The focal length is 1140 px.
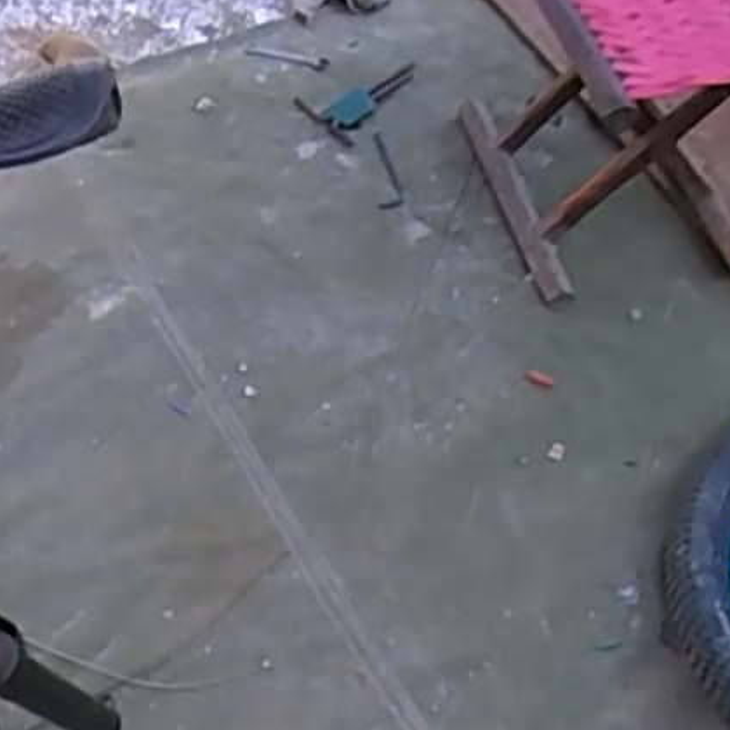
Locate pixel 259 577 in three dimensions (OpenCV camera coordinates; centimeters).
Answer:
(-9.7, 19.7, 104.7)

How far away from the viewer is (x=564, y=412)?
1.14m

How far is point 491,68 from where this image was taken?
1376 mm

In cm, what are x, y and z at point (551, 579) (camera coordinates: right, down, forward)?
(17.1, 19.7, 104.7)

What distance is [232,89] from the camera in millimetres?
1440

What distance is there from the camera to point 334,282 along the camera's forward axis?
1.21 metres

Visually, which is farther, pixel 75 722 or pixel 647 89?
pixel 647 89

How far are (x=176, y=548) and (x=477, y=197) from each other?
531 mm

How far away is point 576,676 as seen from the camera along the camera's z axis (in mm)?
1002

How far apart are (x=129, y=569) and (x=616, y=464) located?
475mm

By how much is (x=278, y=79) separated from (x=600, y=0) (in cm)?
49.8

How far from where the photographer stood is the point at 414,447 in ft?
3.70

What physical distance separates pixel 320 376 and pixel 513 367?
0.644ft

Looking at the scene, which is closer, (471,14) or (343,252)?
(343,252)

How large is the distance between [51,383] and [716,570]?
0.67 metres

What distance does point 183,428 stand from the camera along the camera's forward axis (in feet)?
3.67

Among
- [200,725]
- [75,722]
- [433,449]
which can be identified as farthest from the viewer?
[433,449]

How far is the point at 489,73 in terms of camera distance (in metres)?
1.37

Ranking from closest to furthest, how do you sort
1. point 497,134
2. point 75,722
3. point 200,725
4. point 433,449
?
point 75,722, point 200,725, point 433,449, point 497,134

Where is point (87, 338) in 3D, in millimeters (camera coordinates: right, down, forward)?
(-293, -28, 1197)

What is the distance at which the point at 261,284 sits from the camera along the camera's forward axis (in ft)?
4.00

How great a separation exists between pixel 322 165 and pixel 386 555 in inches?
19.08

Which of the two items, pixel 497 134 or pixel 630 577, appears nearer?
pixel 630 577
